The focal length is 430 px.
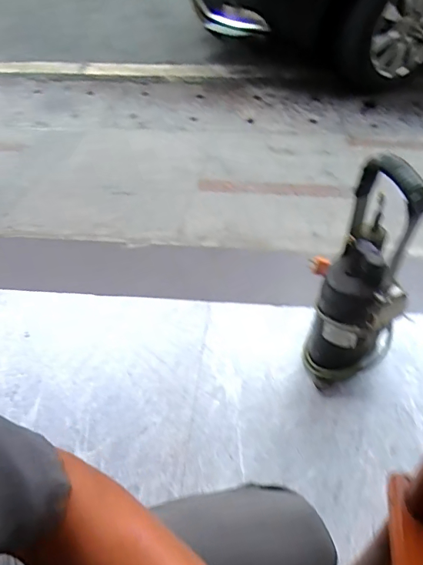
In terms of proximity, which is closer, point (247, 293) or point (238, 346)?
point (238, 346)

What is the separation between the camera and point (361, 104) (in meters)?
2.023

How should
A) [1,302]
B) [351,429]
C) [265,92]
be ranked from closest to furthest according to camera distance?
[351,429], [1,302], [265,92]

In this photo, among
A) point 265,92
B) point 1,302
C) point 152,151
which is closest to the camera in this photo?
point 1,302

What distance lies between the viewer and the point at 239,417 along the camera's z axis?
0.872 metres

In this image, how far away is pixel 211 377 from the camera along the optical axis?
3.051 ft

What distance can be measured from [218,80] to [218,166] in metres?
0.770

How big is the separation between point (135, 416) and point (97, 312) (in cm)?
29.6

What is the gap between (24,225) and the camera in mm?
1385

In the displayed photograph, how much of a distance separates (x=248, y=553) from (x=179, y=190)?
1.261 metres

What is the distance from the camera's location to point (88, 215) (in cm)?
138.3

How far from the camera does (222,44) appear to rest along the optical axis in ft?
7.312

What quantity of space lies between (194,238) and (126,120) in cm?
106.0

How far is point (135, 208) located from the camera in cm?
149.3

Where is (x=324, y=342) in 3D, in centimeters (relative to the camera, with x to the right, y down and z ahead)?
(22.8, 12.0, 85.9)

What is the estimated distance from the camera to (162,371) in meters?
0.947

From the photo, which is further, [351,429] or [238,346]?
[238,346]

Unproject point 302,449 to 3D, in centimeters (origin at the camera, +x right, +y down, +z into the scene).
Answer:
(17.6, 32.3, 82.7)

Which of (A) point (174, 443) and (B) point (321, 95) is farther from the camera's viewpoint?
(B) point (321, 95)

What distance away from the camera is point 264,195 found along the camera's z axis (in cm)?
152.5

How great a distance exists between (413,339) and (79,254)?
92.0cm

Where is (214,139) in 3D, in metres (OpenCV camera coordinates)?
(0.015, -0.595, 1.807)

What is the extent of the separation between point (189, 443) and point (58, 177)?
1132mm
